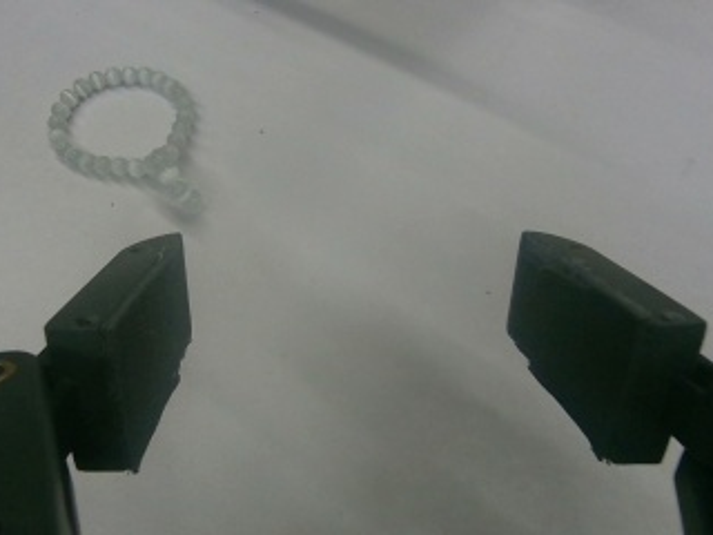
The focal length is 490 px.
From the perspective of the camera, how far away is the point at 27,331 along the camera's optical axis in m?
0.130

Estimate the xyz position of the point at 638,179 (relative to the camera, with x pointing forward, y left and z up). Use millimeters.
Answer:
(162, -90, 28)

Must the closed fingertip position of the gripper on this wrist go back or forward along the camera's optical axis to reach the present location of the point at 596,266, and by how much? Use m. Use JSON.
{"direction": "back", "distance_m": 0.026}

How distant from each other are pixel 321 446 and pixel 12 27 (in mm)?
194

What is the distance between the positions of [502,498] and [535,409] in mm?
24

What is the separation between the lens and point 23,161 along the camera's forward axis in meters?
0.152

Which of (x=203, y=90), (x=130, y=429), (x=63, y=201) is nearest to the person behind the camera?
(x=130, y=429)

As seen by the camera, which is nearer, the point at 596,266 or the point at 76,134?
the point at 596,266

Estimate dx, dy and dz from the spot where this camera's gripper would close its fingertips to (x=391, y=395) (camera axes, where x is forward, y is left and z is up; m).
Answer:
(0.017, -0.010, -0.027)

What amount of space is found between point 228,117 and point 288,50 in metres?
0.037

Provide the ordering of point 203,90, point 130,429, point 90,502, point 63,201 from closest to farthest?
1. point 130,429
2. point 90,502
3. point 63,201
4. point 203,90

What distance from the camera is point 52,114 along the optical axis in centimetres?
16.0

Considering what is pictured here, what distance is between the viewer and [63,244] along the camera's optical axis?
0.141m

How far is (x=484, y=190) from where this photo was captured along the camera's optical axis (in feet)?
0.517

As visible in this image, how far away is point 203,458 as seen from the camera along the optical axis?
0.392 ft

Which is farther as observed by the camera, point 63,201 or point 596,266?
point 63,201

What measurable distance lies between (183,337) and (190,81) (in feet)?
0.379

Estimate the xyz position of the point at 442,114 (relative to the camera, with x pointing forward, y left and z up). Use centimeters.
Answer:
(16.9, -2.9, 5.2)

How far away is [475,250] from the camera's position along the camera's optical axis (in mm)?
148

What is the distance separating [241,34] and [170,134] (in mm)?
56

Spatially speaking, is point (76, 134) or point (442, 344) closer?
point (442, 344)

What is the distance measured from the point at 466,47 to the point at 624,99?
0.189 feet

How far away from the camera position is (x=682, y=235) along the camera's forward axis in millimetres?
154

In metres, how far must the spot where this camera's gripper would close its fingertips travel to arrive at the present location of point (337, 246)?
0.037

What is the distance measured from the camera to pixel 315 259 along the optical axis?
0.473 ft

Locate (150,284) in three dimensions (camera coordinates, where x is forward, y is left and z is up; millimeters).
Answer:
(78, 34, -3)

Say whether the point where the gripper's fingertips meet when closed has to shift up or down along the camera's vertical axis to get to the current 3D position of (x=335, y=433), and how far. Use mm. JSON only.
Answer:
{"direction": "down", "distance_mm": 36}
